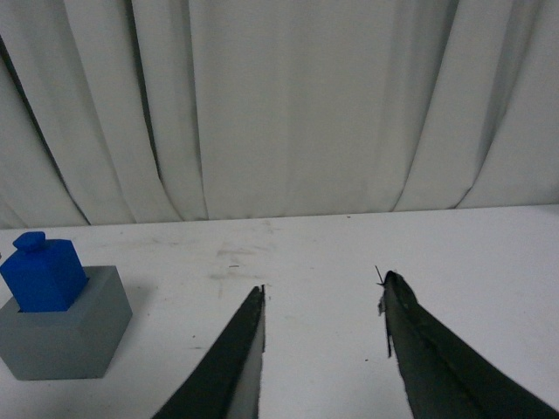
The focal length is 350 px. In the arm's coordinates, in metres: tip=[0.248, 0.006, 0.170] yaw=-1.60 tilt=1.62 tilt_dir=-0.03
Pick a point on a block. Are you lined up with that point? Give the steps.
Block: pixel (44, 274)
Going straight down, the gripper lands: below the picture
Gap right in the picture ≈ -0.229 m
Gap up in the picture ≈ 0.176 m
Picture right, in the arm's axes = (cos(yaw), sin(yaw)) = (cos(-1.60), sin(-1.60)) = (-0.029, -1.000)
Picture up, in the arm's axes = (-sin(yaw), cos(yaw)) = (1.000, -0.029)
Move = gap right * picture right + gap up * picture up = -0.229 * (-0.029, -1.000) + 0.176 * (1.000, -0.029) = (0.183, 0.224) m
Target = tip + move = (0.248, 0.006) + (0.183, 0.224) = (0.431, 0.230) m
Distance to move = sqrt(0.183^2 + 0.224^2) = 0.289 m
Lined up (within 0.02 m)? 0.289 >= 0.02, so no
